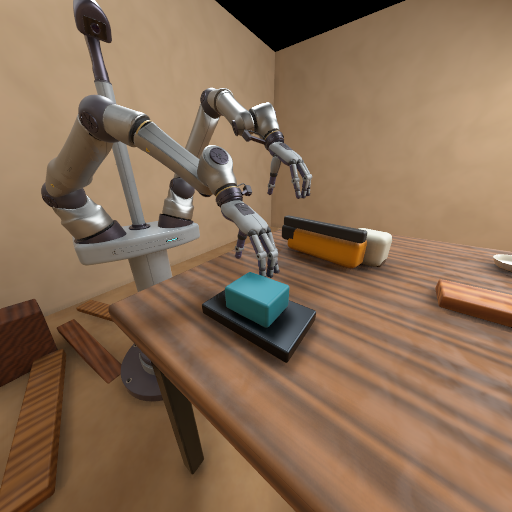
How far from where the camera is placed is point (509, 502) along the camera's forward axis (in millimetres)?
173

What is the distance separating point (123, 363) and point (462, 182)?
3647 millimetres

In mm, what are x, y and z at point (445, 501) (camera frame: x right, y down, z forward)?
(170, 221, 174)

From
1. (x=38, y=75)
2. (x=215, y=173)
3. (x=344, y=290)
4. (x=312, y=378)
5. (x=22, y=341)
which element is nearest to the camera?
(x=312, y=378)

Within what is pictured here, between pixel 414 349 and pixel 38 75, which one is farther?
pixel 38 75

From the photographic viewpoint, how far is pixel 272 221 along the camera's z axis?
394.4 cm

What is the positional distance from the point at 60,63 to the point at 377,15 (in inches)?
125.55

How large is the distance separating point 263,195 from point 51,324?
3139 mm

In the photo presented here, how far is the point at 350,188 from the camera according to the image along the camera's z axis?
115.04 inches

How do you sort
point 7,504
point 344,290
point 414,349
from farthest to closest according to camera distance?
point 7,504 > point 344,290 > point 414,349

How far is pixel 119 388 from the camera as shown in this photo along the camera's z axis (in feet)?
3.37

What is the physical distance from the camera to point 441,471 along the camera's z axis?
0.19 meters

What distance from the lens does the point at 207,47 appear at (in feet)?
6.84

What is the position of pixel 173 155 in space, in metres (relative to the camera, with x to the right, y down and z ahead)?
(-0.202, -0.246, 0.472)

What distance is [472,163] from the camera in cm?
213.9

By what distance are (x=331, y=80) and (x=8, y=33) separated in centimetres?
309.8

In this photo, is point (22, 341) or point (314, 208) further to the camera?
point (314, 208)

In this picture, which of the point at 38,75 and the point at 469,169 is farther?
the point at 469,169

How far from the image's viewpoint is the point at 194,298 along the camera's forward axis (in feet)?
1.49

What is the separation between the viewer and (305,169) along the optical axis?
56.4 cm

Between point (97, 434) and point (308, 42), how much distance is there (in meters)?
4.36

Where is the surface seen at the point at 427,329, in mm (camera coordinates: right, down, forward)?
(321, 137, 361)

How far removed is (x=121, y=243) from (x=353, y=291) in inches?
31.77
